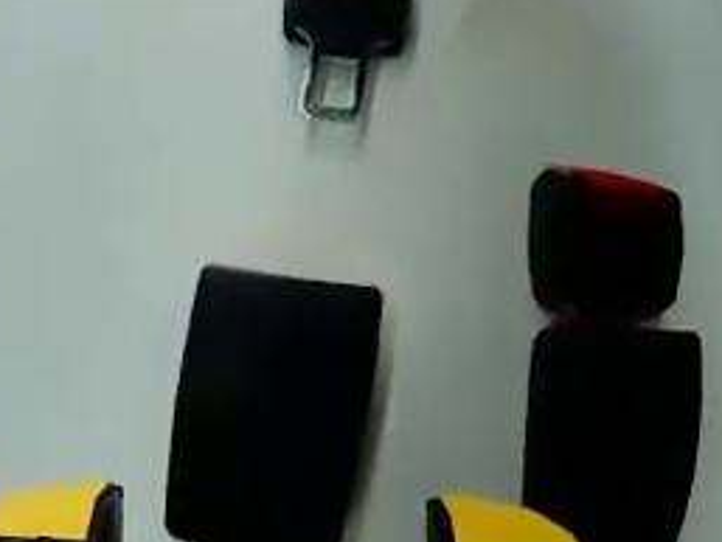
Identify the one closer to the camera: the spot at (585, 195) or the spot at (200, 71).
the spot at (585, 195)
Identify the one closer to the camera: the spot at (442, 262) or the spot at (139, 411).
the spot at (139, 411)
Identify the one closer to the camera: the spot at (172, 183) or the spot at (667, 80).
the spot at (172, 183)
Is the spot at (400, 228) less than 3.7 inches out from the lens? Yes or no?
no
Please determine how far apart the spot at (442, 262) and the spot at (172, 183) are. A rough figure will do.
4 inches
